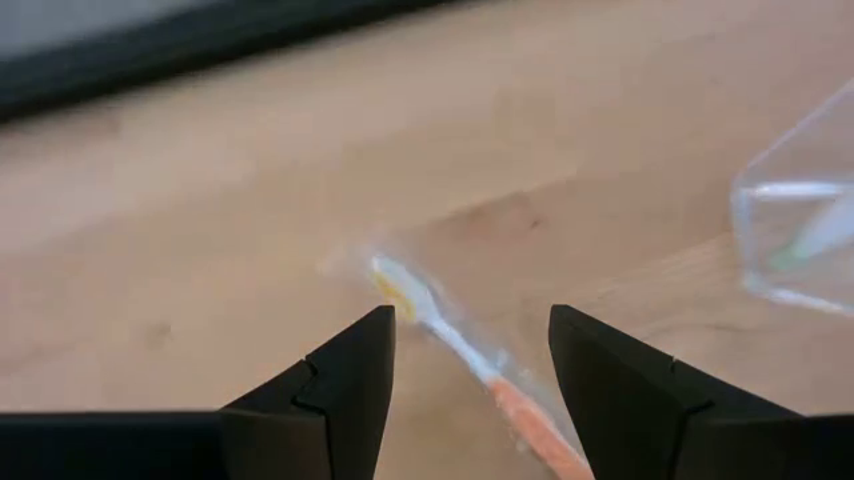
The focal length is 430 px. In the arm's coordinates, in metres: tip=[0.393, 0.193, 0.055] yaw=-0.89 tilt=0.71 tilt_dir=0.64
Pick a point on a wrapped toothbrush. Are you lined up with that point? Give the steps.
Wrapped toothbrush: pixel (459, 354)
Spot straight below the gripper: (453, 349)
Error right in the picture ≈ 0.003 m
Error up in the picture ≈ -0.001 m
Picture right, in the arm's axes = (cos(yaw), sin(yaw)) = (cos(-0.89), sin(-0.89)) = (0.629, -0.777)
Picture up, in the arm's axes = (-sin(yaw), cos(yaw)) = (0.777, 0.629)
Move = error right · picture right + error up · picture up = 0.003 · (0.629, -0.777) + (-0.001) · (0.777, 0.629) = (0.001, -0.003) m
Goal = tip + move = (0.393, 0.193) + (0.001, -0.003) = (0.394, 0.190) m
Distance to move = √(0.001² + (-0.003)²) = 0.003 m
Lined up (within 0.02 m)? 0.003 < 0.02, so yes
